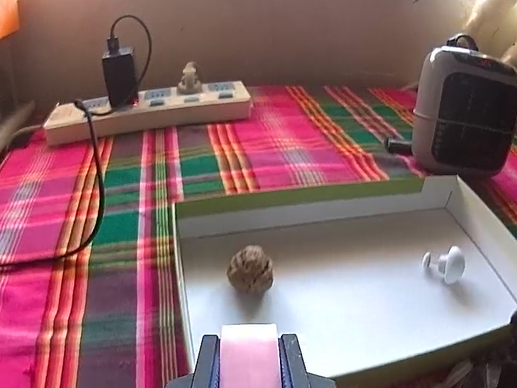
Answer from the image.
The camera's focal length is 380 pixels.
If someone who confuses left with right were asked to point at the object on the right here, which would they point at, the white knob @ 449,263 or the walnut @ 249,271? the walnut
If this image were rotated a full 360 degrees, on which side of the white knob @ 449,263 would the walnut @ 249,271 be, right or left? left
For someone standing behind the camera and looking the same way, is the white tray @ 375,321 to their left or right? right
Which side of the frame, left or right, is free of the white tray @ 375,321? left
